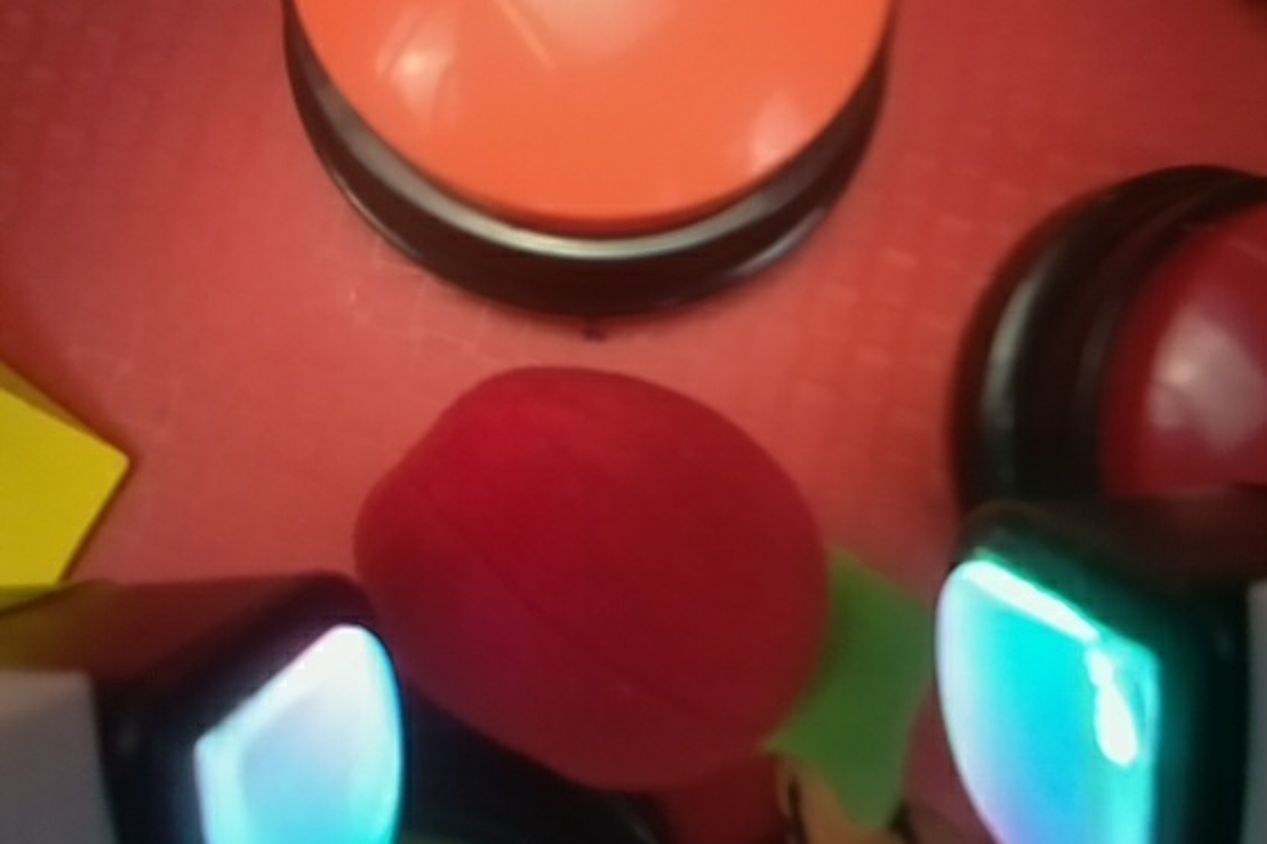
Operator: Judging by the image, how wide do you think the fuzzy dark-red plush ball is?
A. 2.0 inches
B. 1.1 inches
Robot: A.
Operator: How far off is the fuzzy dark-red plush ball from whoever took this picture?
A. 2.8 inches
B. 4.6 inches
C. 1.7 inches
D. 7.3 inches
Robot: A.
